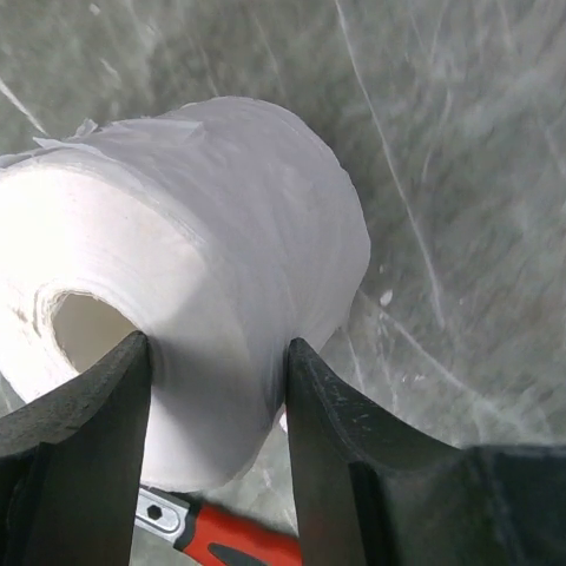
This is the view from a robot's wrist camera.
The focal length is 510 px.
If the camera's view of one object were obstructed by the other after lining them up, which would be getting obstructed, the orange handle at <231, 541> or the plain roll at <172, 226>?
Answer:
the orange handle
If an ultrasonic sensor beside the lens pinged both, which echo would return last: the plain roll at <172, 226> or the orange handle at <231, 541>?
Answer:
the orange handle
